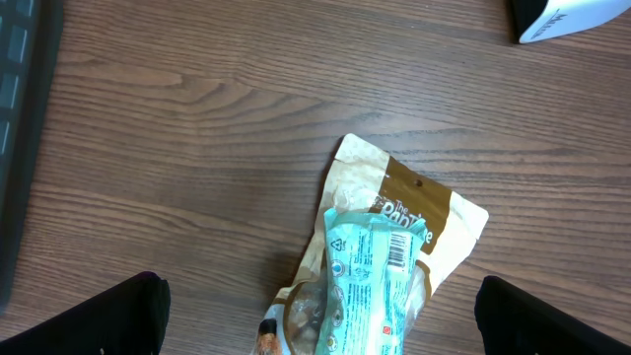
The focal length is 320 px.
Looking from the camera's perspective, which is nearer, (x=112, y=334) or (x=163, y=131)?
(x=112, y=334)

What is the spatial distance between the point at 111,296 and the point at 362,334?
0.642 ft

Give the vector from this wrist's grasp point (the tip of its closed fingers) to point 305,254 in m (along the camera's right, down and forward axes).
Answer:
(-0.010, 0.037, 0.201)

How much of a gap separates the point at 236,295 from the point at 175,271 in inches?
2.38

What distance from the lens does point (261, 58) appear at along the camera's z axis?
29.7 cm

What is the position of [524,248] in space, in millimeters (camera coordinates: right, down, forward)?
(194, 66, 297)

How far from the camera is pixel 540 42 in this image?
11.67 inches

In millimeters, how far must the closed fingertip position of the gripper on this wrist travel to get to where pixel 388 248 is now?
158

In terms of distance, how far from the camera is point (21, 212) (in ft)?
0.966

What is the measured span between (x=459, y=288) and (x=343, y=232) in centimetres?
13.8

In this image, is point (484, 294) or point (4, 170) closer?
point (484, 294)

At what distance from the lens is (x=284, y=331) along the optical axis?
0.844 ft

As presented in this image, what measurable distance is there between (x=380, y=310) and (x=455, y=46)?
0.795 ft

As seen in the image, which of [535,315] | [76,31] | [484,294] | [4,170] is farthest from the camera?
[76,31]

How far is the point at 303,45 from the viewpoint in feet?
0.973

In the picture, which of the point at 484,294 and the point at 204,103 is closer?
the point at 484,294

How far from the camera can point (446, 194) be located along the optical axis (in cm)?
28.7

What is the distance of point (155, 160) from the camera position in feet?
0.976

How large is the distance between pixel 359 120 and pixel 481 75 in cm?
12.2

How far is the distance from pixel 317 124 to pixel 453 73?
5.30 inches

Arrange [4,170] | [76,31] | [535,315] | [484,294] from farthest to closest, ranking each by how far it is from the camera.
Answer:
[76,31], [4,170], [484,294], [535,315]

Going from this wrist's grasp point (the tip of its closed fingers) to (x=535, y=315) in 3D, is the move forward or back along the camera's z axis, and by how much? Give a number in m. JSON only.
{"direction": "back", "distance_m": 0.024}

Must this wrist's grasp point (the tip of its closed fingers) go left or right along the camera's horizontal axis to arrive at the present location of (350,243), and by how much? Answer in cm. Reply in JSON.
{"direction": "right", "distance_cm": 2.7}

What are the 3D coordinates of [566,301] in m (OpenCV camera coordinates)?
(0.235, 0.115, 0.298)

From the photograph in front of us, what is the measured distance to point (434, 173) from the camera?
29.7cm

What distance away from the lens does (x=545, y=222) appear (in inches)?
11.70

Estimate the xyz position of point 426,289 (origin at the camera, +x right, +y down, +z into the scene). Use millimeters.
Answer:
(97, 98, 281)
